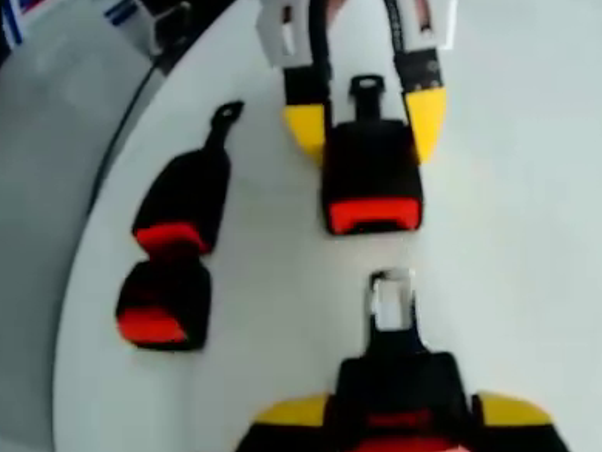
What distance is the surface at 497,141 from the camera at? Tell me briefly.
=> Close to 18.9 centimetres.
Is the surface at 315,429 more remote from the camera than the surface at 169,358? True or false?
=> False.
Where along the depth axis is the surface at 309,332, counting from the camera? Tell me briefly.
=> 14.7 centimetres from the camera.
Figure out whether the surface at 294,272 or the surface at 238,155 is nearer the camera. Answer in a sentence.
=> It's the surface at 294,272.
